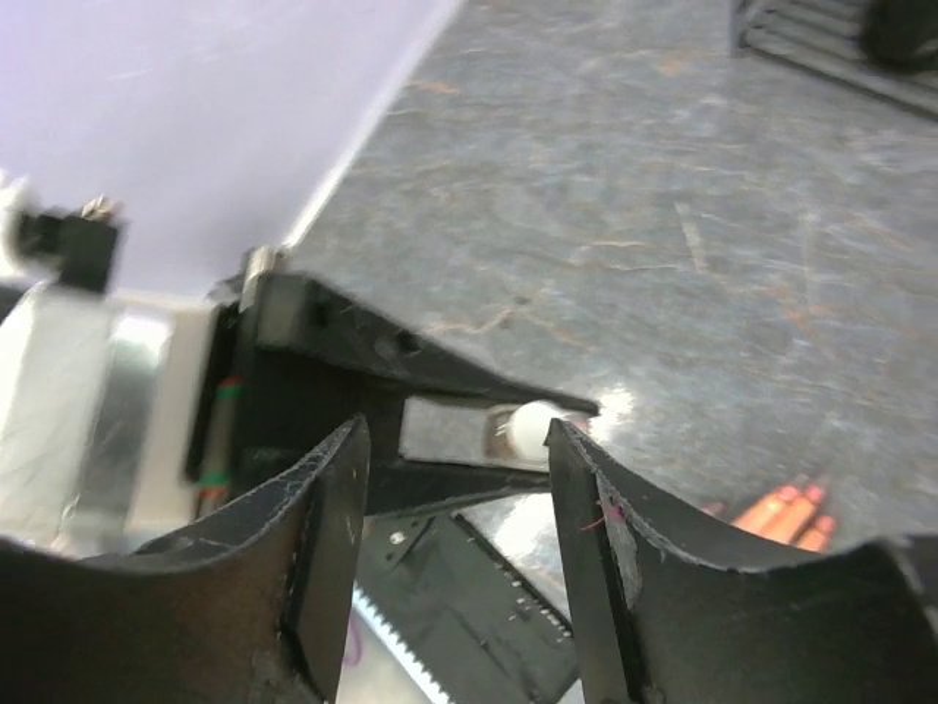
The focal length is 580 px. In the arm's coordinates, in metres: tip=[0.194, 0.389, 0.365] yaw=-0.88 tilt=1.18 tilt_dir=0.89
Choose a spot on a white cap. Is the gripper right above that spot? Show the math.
White cap: pixel (529, 424)
Going straight down, the gripper lands at: (515, 448)
Offset right in the picture ≈ 0.006 m
Offset up in the picture ≈ 0.007 m
Picture right, in the arm's axes = (cos(yaw), sin(yaw)) = (cos(-0.88), sin(-0.88)) = (0.637, -0.771)
Picture up, in the arm's axes = (-sin(yaw), cos(yaw)) = (0.771, 0.637)
Move = offset right · picture right + offset up · picture up = 0.006 · (0.637, -0.771) + 0.007 · (0.771, 0.637) = (0.009, 0.000) m
Goal = tip + move = (0.194, 0.389) + (0.009, 0.000) = (0.203, 0.389) m
Length of the move = √(0.009² + 0.000²) = 0.009 m
Lined up (within 0.02 m)? 0.009 < 0.02, so yes
